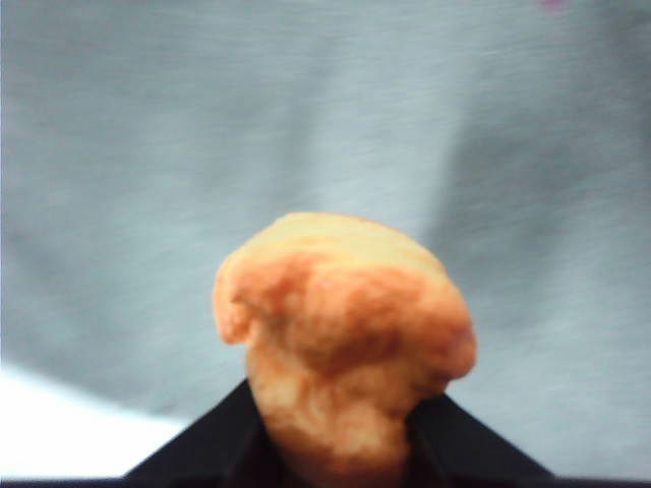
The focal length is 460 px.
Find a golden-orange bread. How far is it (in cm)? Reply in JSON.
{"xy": [341, 347], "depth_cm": 7.4}
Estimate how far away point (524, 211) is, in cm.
21.5
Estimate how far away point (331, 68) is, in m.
0.229
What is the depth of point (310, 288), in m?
0.077
